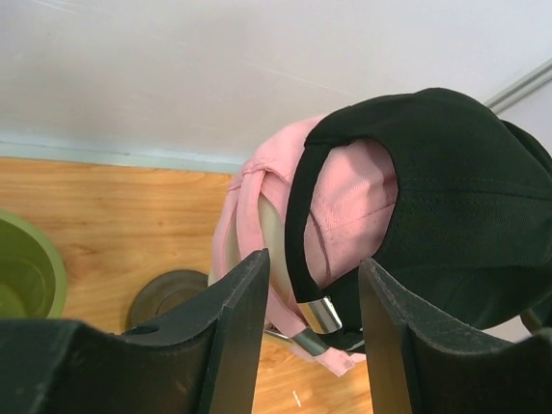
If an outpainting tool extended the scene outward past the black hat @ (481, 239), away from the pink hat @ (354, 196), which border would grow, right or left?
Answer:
Right.
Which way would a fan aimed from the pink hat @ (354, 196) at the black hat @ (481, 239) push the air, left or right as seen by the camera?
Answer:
Right.
